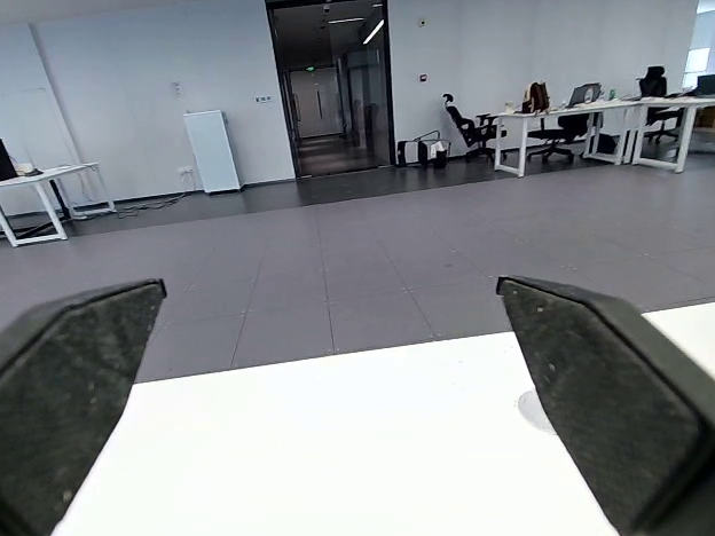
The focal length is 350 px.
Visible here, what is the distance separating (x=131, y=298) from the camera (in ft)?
0.275

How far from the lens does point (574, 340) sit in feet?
0.224

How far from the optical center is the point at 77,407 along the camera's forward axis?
65 mm

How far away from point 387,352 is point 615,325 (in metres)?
0.458

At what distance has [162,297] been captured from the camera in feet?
0.316

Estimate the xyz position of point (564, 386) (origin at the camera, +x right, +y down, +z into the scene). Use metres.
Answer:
(0.043, 0.025, 0.072)

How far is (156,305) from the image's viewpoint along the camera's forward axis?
93 mm

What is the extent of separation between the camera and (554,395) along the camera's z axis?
75 mm

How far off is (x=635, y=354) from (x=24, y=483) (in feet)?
0.324

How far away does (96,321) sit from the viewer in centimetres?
7.2

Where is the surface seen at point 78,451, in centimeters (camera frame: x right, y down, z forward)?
(-5.4, 3.5, 6.5)

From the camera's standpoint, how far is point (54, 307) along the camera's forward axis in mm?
65

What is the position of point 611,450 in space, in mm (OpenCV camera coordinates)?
(44, 32, 59)

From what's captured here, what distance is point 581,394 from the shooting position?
0.218 feet

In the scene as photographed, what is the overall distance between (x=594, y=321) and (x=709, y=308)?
24.45 inches

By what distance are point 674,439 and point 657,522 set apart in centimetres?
1.4
